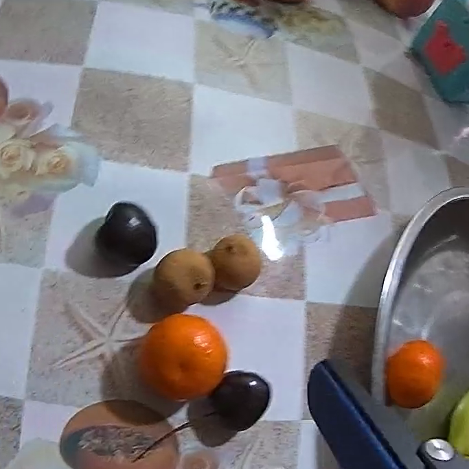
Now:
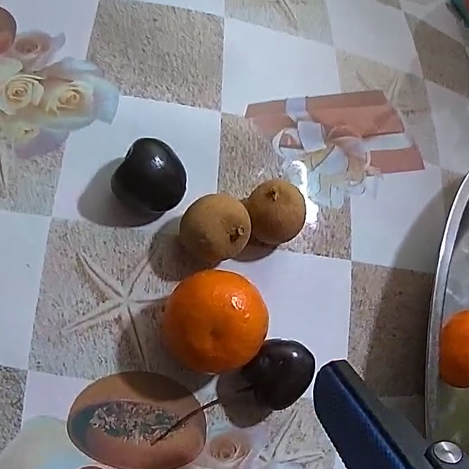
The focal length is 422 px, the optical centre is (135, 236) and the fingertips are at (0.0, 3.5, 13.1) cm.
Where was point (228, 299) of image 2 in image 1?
[193, 338]
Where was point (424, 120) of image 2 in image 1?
[377, 169]
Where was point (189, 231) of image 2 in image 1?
[161, 281]
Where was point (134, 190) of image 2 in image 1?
[113, 246]
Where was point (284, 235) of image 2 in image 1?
[243, 283]
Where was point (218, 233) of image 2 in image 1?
[185, 283]
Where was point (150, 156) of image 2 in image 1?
[126, 218]
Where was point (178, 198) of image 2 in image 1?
[151, 252]
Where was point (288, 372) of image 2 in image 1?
[248, 398]
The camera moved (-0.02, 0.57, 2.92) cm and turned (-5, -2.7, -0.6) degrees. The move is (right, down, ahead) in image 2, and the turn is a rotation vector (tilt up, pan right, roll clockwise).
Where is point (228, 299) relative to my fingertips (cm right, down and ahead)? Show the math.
Same point in image 1: (193, 338)
Lens distortion: small
Without the rotation = (193, 338) rotated by (5, 2.7, 0.6) degrees = (211, 301)
Disparity in x = 211 - 228 = -17 px
Pixels from centre = 211 - 135 = 76 px
Depth = (focal length * move right - pixels from centre * move ahead) / disparity = (422 * (-0.02) - 76 * 2.92) / (-17) = (-8.44 - 221.92) / (-17) = -230.36 / (-17) = 13.6 cm
Right of the camera ≈ 3.1 cm
Down from the camera ≈ 2.1 cm
Offset = (right, down, depth) - fingertips = (3.1, 2.1, 13.6) - (0.0, 3.5, 13.1) = (3.1, -1.4, 0.5) cm
Between the fingers? maybe
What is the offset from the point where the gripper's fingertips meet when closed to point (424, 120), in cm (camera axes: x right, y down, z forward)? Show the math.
Same point in image 1: (377, 169)
Lens distortion: too large to triangulate
Estimated depth ≈ 19.7 cm
Right of the camera ≈ 16.8 cm
Down from the camera ≈ -6.8 cm
Offset = (right, down, depth) - fingertips = (16.8, -6.8, 19.7) - (0.0, 3.5, 13.1) = (16.8, -10.3, 6.6) cm
Between the fingers? no
